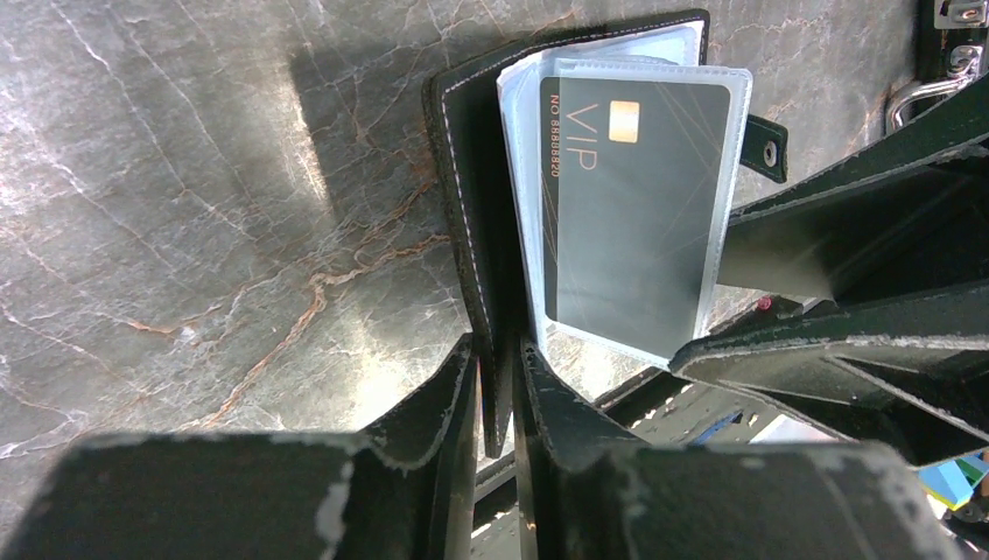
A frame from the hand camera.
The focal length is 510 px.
Packing a shelf left to right in the order shown in the photo, does the black stitched wallet go in before or after the thin credit card at pixel [633, 133]?
before
Put a dot at the midpoint of the thin credit card at pixel [633, 133] and the black stitched wallet: is the thin credit card at pixel [633, 133] to the dot's right or left?
right
